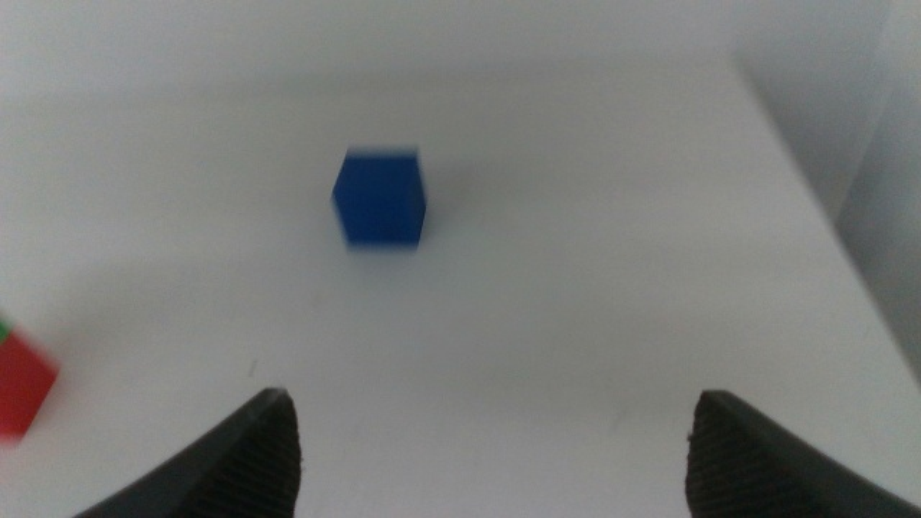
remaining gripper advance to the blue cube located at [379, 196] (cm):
30.1
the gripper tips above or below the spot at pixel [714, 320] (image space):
below
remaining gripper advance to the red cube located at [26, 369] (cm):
22.1
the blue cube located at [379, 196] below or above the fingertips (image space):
above
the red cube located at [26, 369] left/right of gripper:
left
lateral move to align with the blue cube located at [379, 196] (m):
left 0.060
